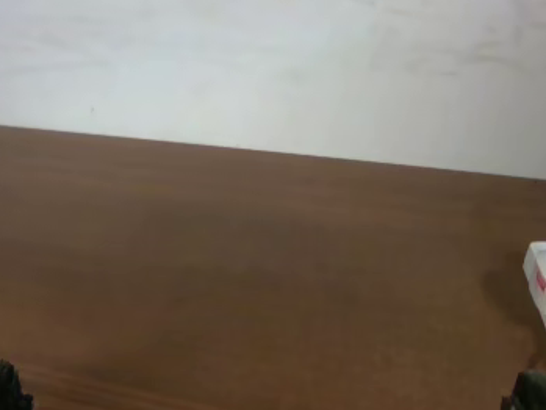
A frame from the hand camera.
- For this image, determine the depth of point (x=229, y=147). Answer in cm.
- About 65.1 centimetres from the camera.
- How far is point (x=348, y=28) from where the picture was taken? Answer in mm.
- Roughly 558 millimetres.
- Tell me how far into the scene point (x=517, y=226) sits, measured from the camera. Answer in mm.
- The depth is 504 millimetres.
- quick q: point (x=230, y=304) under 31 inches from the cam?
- yes
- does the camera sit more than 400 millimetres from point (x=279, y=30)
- yes
